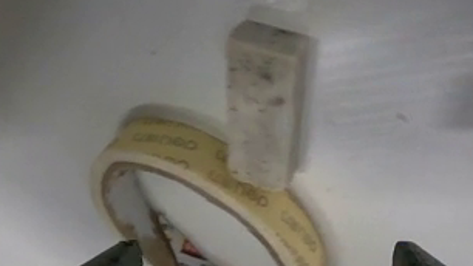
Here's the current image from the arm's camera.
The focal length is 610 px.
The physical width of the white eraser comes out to 23 millimetres.
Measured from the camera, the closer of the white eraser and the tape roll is the white eraser.
